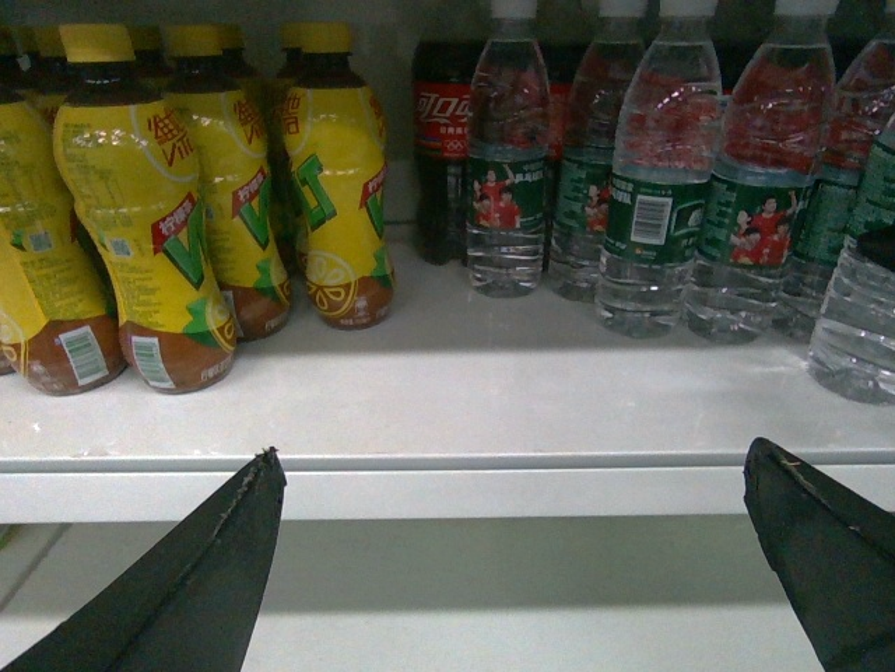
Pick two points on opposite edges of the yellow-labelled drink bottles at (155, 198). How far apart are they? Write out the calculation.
True size ~ 6.1 cm
Edges: (83, 224), (198, 184)
Size in pixels = sqrt((198 - 83)**2 + (224 - 184)**2) = 122 px
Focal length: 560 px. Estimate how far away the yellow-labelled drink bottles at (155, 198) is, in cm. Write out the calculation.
Distance from the camera = focal length * true size / size in pixels = 560 * 6.1 / 122 = 28.0 cm
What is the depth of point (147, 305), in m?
0.32
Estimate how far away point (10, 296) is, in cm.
31.1
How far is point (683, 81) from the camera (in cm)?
33.8
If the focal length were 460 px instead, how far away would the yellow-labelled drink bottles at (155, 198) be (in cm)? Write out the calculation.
Distance from the camera = focal length * true size / size in pixels = 460 * 6.1 / 122 = 23.0 cm
